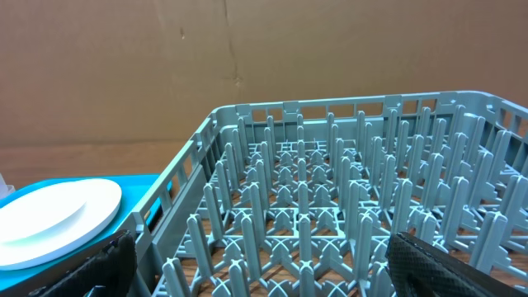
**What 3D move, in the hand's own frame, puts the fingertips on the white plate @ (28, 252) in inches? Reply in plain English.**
The displacement from the fingertips to the white plate @ (28, 252) in the end-effector frame is 10.8 inches left, 6.7 inches down and 6.3 inches forward.

